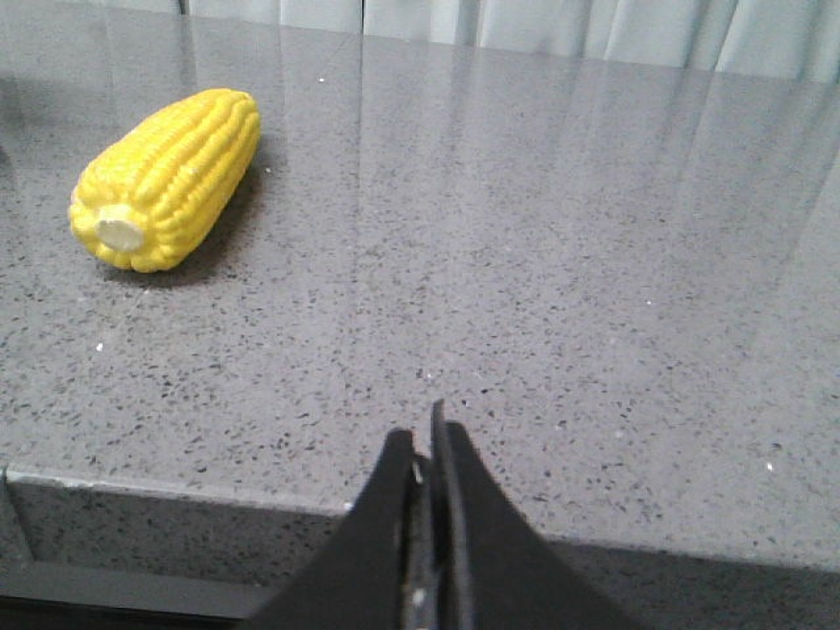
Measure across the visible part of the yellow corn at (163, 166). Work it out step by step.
True size ≈ 5.5 cm
Edges: (132, 132), (214, 222)
Size in pixels = √((214 - 132)² + (222 - 132)²) = 122 px
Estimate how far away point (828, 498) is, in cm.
19.9
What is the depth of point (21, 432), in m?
0.193
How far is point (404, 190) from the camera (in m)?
0.367
